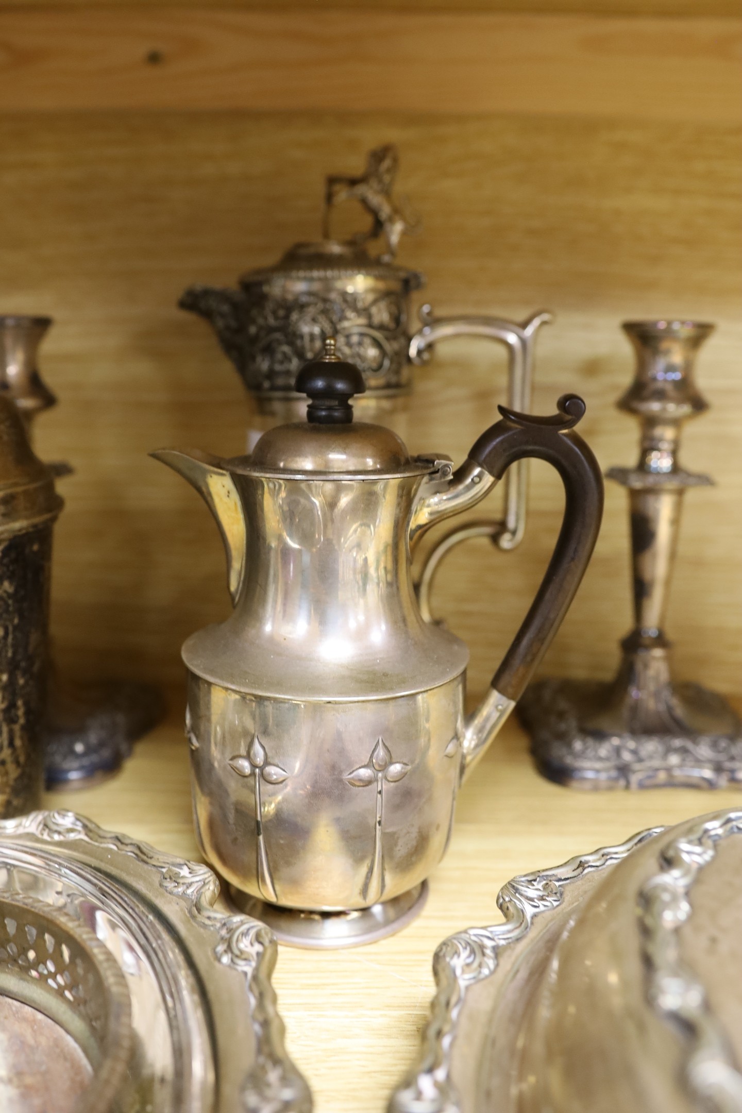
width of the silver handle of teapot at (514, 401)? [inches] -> 2.3 inches.
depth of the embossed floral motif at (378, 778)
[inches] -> 21.4 inches.
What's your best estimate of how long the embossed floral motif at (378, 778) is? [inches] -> 2.3 inches.
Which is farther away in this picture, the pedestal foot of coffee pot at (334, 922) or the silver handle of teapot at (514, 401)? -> The silver handle of teapot.
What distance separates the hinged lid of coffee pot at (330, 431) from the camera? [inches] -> 21.7 inches.
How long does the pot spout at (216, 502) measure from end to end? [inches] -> 2.4 inches.
